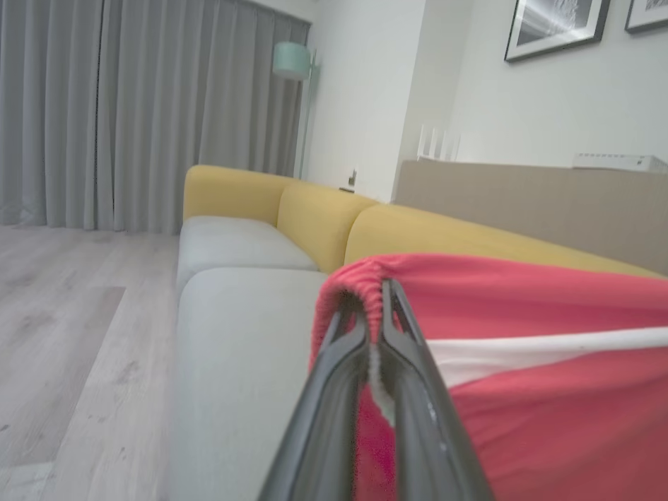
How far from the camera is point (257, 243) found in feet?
5.87

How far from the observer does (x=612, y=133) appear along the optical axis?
3.395 ft

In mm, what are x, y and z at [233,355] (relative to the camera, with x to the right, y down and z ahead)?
(-209, 221, 744)

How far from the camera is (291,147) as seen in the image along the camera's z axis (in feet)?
11.34

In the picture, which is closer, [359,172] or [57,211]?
[359,172]

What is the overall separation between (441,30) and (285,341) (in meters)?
1.64

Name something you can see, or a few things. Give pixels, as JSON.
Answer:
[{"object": "red garment", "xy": [577, 420]}]

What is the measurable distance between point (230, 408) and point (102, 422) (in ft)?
2.10

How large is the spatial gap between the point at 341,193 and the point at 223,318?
1.05 metres

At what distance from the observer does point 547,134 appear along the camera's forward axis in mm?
1256

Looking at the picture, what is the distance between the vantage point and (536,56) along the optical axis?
51.53 inches

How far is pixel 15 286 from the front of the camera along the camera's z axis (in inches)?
69.04

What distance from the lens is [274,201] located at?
2.56m

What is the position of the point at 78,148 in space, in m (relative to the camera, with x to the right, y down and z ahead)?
(-1.963, -0.791, 2.861)

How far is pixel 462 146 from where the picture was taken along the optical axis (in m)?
1.68

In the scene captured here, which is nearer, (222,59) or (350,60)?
(350,60)

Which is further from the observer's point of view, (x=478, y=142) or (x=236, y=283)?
(x=478, y=142)

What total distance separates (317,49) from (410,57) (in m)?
1.66
